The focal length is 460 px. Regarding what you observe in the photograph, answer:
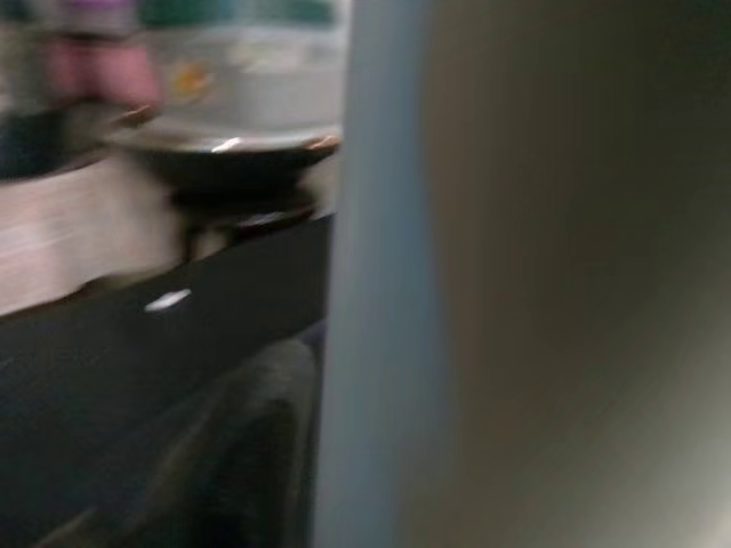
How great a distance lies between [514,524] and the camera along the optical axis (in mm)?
97

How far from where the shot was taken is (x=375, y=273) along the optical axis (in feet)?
0.300

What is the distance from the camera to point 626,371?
0.082 m

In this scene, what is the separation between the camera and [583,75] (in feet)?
0.228

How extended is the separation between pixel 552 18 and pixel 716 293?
2.04 inches

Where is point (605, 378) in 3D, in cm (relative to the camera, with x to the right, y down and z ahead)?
(4.3, 1.9, 8.3)

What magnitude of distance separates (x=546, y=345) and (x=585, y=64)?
0.046 meters

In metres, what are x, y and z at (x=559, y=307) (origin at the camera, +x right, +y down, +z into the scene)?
(0.034, 0.007, 0.080)

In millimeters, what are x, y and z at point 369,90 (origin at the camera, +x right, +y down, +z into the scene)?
(1, -33, 86)

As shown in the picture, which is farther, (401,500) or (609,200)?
(401,500)

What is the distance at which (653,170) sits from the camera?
0.235 feet

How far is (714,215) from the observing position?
7.2cm

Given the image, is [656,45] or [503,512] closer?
[656,45]

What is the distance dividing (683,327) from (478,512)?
2.19 inches

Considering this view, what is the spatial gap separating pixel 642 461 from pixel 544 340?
0.032 m

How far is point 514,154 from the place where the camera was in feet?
0.246

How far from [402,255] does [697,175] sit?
0.159 feet

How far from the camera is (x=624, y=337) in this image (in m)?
0.080

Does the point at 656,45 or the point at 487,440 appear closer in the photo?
the point at 656,45

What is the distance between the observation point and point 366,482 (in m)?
0.105
